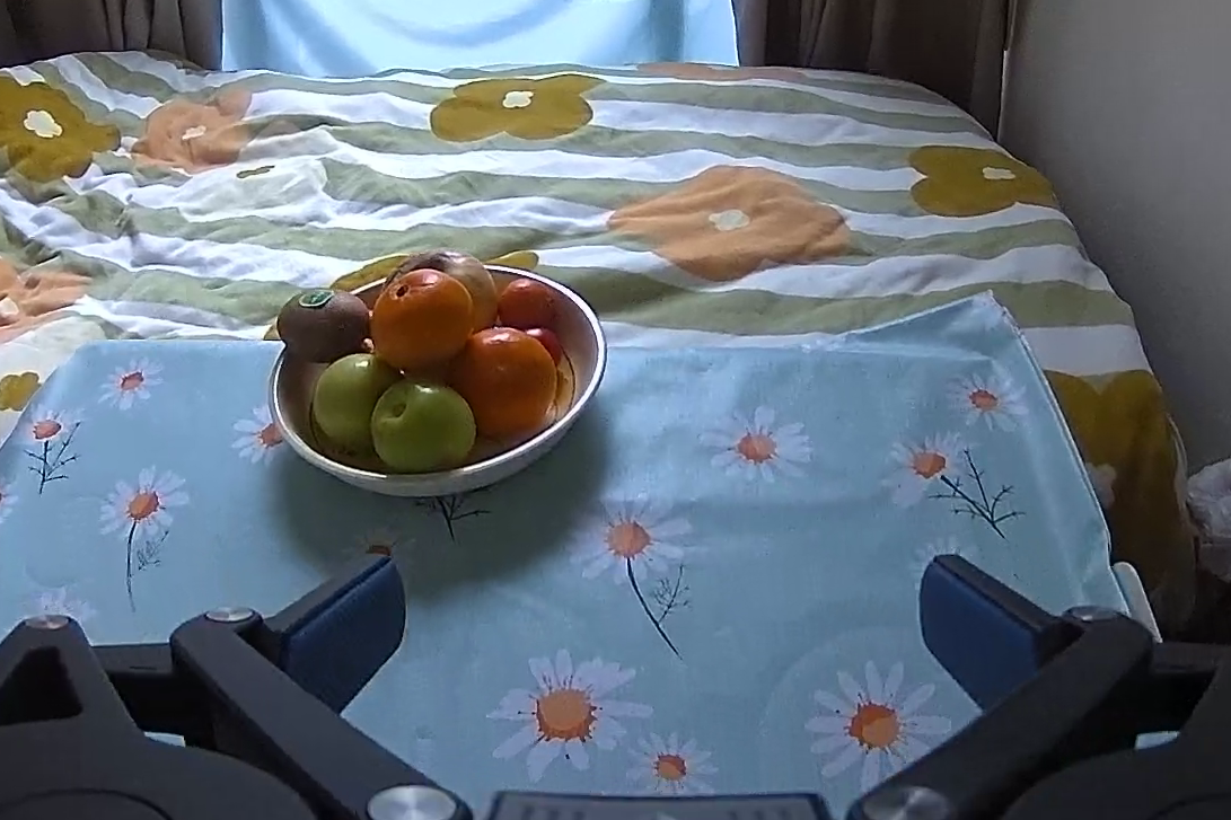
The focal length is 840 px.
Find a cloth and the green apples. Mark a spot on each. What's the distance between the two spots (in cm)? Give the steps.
Cloth: at (815, 463), depth ≈ 45.6 cm
Green apples: at (422, 425), depth ≈ 40.1 cm
Offset in the image plane ≈ 20.3 cm
Depth offset = 45.6 - 40.1 = 5.5 cm
Distance = √(offset in the image plane² + depth offset²) = √(20.3² + 5.5²) = 21.0 cm
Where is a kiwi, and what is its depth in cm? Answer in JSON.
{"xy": [324, 324], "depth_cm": 45.4}
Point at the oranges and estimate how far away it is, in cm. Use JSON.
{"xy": [422, 318], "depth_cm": 42.2}
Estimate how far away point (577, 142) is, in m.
1.178
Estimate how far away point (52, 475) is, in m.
0.434
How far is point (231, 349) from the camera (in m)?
0.535
